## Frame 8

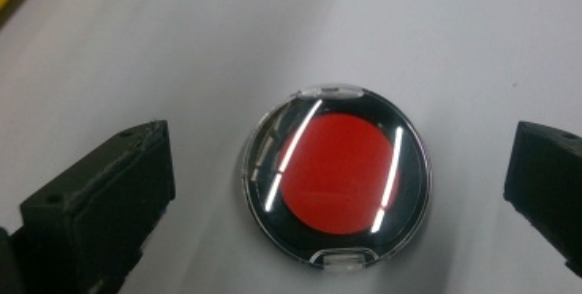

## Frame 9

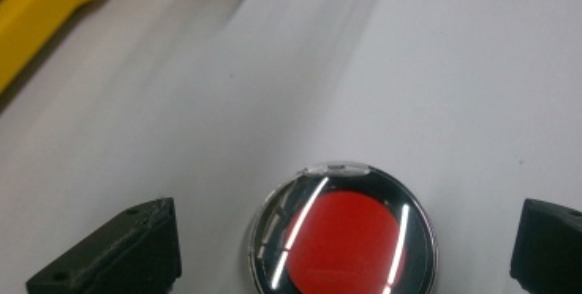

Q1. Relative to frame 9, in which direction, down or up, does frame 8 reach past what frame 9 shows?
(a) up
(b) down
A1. b

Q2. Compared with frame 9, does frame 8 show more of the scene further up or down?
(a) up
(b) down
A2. b

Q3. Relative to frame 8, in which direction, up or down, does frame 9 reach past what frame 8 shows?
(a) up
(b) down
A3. a

